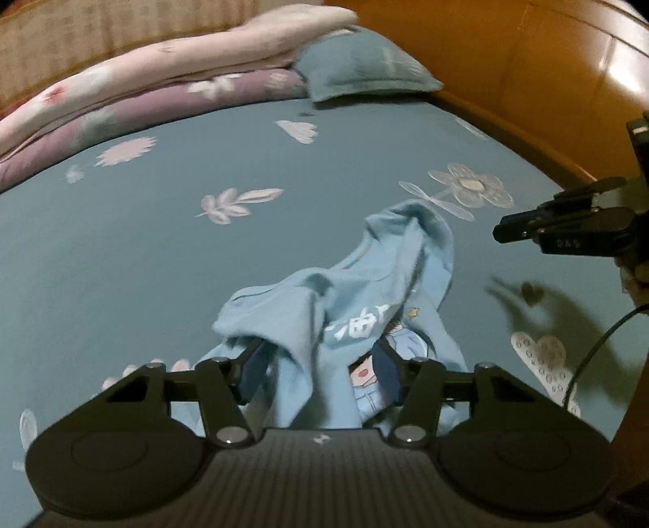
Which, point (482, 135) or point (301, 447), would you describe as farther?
point (482, 135)

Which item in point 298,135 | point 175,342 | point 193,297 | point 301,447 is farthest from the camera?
point 298,135

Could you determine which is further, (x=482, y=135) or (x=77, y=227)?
(x=482, y=135)

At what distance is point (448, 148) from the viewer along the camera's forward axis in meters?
0.597

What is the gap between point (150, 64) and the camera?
536mm

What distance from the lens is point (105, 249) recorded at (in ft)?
1.090

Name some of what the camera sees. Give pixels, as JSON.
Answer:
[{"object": "light blue T-shirt", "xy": [357, 309]}]

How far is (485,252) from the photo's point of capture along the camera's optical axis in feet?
1.213

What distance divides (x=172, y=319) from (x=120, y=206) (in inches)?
10.32

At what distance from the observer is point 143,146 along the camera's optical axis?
552mm

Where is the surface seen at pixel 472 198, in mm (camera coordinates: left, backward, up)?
(-257, -461, 130)

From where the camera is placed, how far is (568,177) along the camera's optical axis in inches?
20.95

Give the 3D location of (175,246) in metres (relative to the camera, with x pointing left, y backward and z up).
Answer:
(0.183, -0.342, 0.034)

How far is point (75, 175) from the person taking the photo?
18.77 inches

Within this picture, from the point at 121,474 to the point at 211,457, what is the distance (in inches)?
0.80

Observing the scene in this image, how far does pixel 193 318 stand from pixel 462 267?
0.313 meters

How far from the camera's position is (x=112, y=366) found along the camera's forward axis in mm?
230

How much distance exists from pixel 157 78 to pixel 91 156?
26.2 cm
